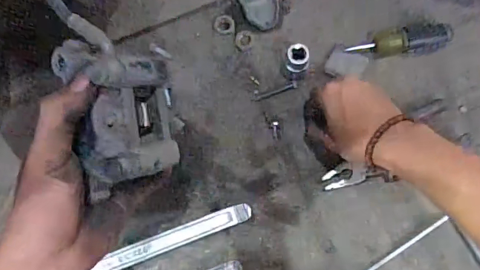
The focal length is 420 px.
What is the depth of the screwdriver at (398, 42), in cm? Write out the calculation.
Opposite edges: (343, 51), (453, 30)
True size parallel to the image plane ~ 13.8 cm
Size in the image = sqrt((453 - 343)**2 + (51 - 30)**2) = 112 px
Depth = focal length * true size / size in the image = 420 * 13.8 / 112 = 51.8 cm
